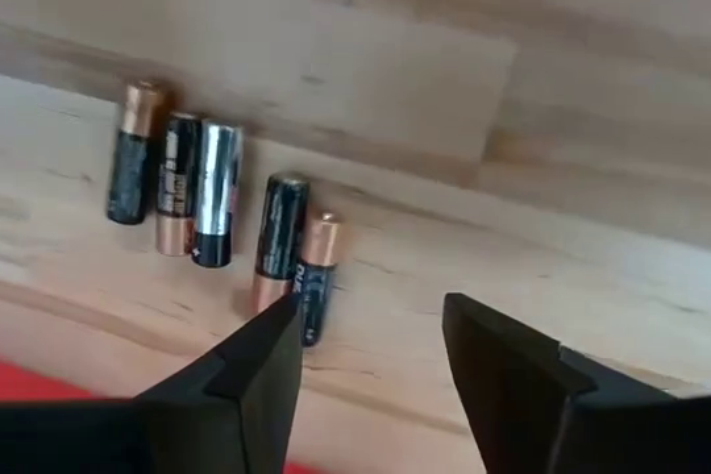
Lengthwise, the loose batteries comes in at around 0.049 m.
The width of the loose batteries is 0.013 m.
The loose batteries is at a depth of 0.142 m.
